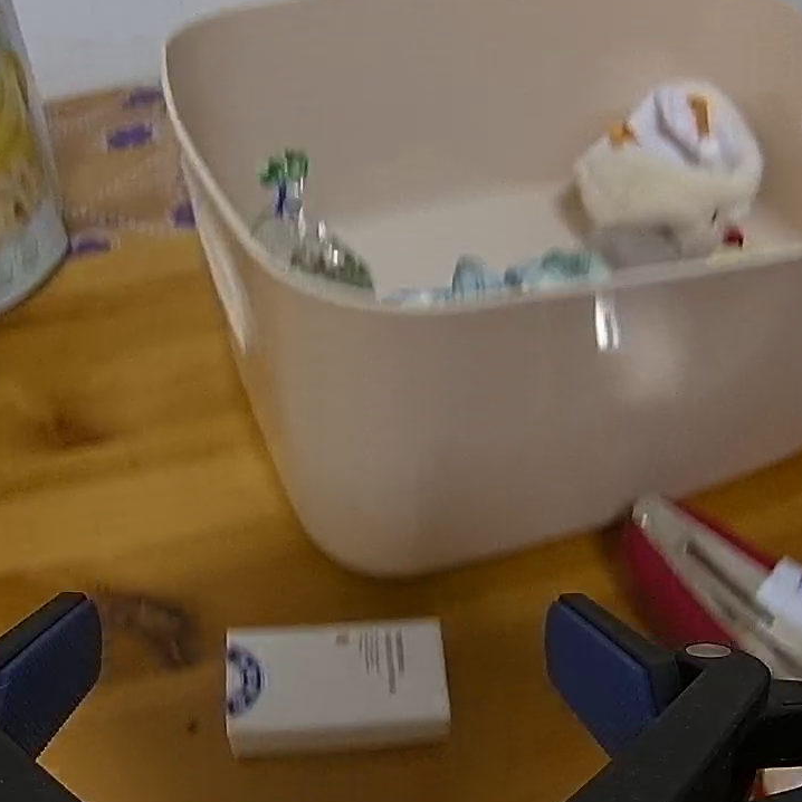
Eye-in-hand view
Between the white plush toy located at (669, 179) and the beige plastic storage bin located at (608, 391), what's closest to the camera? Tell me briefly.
The beige plastic storage bin is closer.
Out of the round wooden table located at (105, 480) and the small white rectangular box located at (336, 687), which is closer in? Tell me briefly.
The closer one is the small white rectangular box.
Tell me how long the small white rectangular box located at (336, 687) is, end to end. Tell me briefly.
0.060 metres, roughly.
